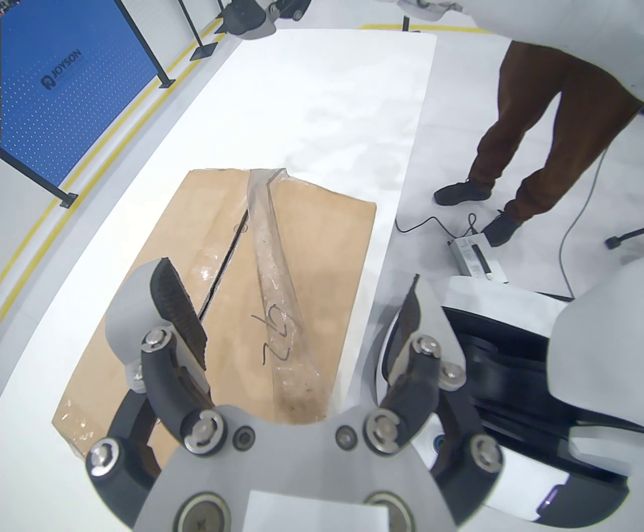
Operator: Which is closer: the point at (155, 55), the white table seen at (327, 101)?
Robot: The white table seen at (327, 101)
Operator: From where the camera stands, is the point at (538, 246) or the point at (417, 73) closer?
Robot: The point at (417, 73)
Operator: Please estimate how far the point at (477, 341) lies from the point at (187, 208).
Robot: Around 88.5 cm
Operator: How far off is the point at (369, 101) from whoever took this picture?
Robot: Around 55.3 cm
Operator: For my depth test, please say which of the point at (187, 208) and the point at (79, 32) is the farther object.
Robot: The point at (79, 32)
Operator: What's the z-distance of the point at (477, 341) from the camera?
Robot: Around 74.5 cm
